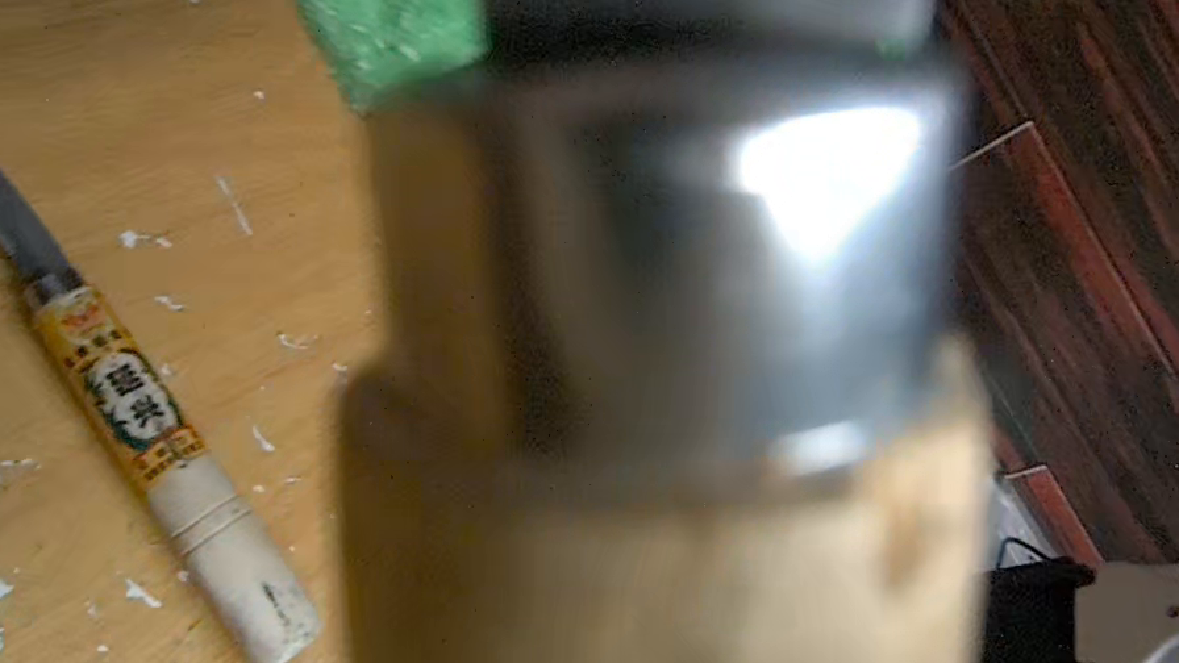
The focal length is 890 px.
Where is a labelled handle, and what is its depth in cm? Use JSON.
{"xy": [216, 534], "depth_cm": 27.5}
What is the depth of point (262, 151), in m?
0.357
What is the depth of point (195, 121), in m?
0.342
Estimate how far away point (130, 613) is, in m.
0.272
